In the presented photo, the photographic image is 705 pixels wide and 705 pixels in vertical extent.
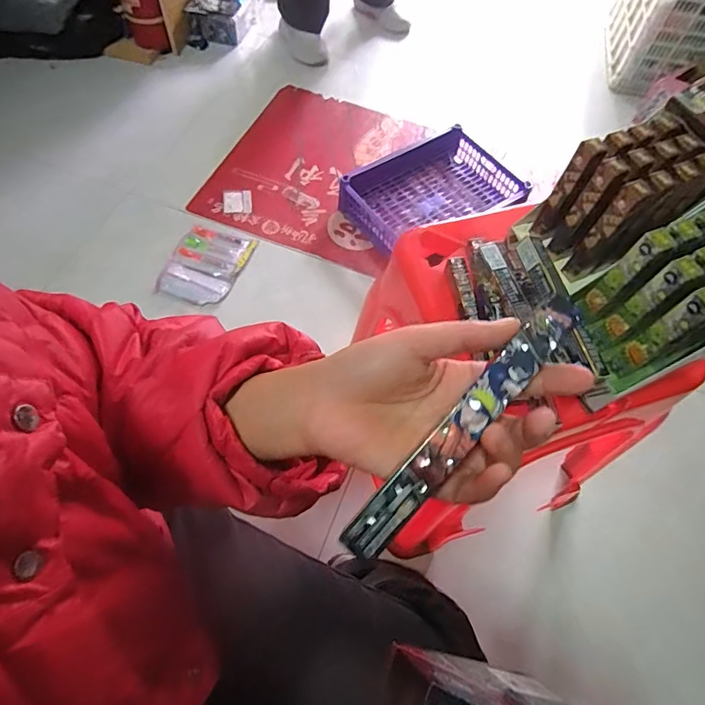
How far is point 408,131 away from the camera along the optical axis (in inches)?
55.35

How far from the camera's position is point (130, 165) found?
52.04 inches

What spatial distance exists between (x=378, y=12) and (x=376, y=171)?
2.721 feet

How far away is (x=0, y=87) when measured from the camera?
59.63 inches

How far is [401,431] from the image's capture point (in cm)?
24.7

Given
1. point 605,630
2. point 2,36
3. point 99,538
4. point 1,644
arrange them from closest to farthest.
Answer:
point 1,644 → point 99,538 → point 605,630 → point 2,36

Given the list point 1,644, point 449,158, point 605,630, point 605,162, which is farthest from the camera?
point 449,158

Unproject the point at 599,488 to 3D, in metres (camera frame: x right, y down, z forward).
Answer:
(0.469, 0.257, 0.877)

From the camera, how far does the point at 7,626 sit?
0.169 metres

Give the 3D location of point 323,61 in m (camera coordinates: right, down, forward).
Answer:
(-0.096, -0.961, 1.527)

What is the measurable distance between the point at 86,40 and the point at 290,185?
929 mm

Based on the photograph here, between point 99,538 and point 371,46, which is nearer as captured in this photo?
point 99,538

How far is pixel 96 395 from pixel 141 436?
0.036m

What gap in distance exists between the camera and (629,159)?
1.311 feet

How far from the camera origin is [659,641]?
759mm

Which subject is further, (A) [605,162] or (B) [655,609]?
(B) [655,609]

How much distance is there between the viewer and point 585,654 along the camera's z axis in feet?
2.454

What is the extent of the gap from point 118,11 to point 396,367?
5.883ft

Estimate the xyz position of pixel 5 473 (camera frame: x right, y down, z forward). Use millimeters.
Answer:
(-128, 45, 171)

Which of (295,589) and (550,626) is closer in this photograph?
(295,589)

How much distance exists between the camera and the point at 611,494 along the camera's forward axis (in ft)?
2.856

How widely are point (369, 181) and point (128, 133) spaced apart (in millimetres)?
772
